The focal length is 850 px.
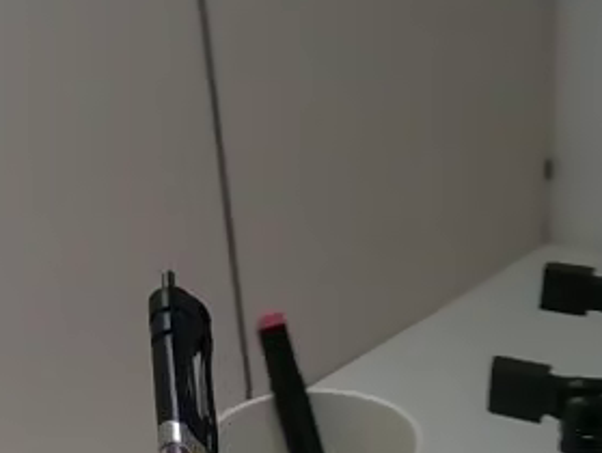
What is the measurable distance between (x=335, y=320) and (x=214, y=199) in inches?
6.34

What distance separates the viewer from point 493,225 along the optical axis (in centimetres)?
81.1

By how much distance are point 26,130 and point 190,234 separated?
0.437 ft

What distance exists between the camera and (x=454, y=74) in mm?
728

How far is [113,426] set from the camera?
490mm

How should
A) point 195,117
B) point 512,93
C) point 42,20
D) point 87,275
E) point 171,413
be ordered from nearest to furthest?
1. point 171,413
2. point 42,20
3. point 87,275
4. point 195,117
5. point 512,93

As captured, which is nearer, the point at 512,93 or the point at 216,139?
the point at 216,139

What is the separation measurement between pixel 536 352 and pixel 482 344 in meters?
0.041

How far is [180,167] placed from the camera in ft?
1.678

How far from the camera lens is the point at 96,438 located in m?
0.480

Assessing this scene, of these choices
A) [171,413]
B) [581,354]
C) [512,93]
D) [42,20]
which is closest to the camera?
[171,413]

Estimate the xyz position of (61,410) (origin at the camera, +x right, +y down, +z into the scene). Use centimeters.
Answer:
(-13.4, 10.3, 45.9)

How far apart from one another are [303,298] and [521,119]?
32.0 centimetres

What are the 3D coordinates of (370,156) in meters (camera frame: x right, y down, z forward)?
(0.049, -0.051, 0.655)

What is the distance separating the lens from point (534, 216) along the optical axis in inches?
34.16

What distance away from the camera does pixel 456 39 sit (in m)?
0.725

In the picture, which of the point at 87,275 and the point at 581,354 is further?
the point at 581,354

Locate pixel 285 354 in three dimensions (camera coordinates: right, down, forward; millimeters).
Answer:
(-7, 56, 373)

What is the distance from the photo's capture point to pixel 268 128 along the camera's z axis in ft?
1.867

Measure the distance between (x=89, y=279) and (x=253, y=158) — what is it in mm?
147

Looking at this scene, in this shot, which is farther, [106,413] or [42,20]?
[106,413]

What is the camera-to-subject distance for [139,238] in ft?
1.614

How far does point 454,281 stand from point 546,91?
0.214 metres
